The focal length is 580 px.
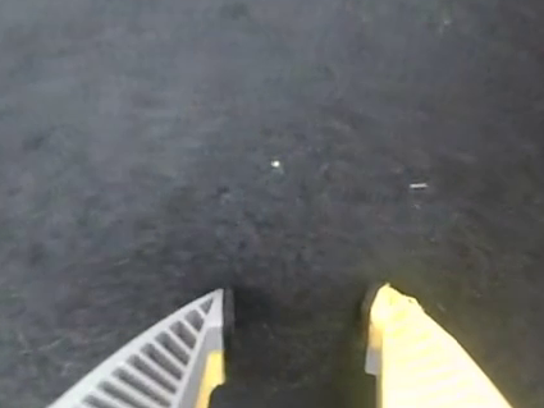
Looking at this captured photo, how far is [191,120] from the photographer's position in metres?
0.104

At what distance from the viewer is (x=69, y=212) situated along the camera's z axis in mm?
110

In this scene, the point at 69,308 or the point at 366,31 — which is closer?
the point at 366,31

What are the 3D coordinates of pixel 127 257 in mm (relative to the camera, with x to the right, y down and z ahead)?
(-28, 11, 113)

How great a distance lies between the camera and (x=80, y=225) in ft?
0.365

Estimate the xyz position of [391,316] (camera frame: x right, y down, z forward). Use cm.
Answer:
(2.2, 2.1, 10.9)

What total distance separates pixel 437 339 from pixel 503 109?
4.1 cm

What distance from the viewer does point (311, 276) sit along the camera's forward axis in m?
0.114

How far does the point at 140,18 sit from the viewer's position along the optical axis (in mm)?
97

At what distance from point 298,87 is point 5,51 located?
50 millimetres

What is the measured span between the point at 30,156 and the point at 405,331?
7.5 centimetres

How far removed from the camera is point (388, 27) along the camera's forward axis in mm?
96

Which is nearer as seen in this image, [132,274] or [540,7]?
[540,7]

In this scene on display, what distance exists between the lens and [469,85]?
0.100m

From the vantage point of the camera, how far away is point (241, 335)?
0.119 metres

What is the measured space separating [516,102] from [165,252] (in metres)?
0.069

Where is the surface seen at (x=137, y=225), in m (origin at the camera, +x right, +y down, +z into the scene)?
(-0.026, 0.004, 0.111)

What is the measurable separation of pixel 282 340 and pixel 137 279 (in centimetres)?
3.2

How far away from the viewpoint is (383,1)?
0.095 m

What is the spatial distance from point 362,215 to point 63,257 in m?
0.059
